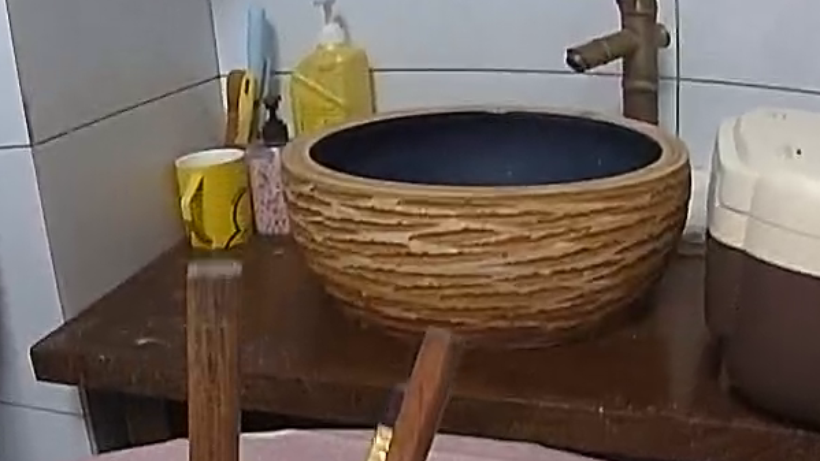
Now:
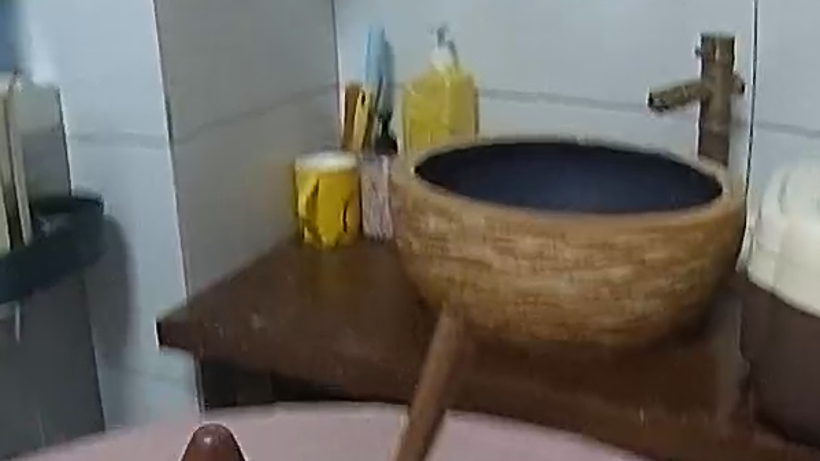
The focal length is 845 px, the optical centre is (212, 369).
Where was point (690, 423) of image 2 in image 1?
[657, 413]
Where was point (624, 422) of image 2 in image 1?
[582, 419]
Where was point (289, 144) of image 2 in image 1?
[167, 141]
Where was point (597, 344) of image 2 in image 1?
[538, 332]
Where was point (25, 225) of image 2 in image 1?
out of view
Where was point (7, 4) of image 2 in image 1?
out of view
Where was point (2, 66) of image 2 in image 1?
out of view
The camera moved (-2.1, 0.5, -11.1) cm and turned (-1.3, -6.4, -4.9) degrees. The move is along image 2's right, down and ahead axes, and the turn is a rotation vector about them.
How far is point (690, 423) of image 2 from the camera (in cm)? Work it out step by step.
In image 1: (657, 413)
Lens distortion: too large to triangulate
Depth: about 61.7 cm
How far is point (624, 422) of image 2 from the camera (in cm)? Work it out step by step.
In image 1: (582, 419)
Lens distortion: too large to triangulate
Depth: about 64.8 cm
